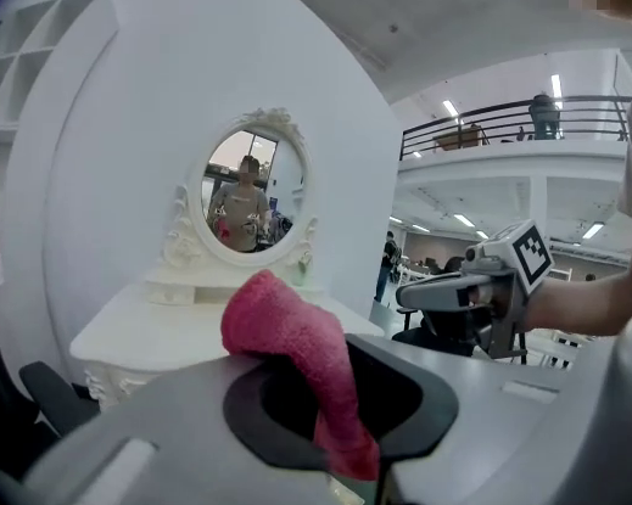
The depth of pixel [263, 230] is 89 cm.
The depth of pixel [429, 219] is 546 cm.
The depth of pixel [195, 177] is 66 cm.
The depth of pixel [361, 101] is 97 cm.
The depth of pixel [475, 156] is 204 cm.
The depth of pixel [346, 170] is 101 cm.
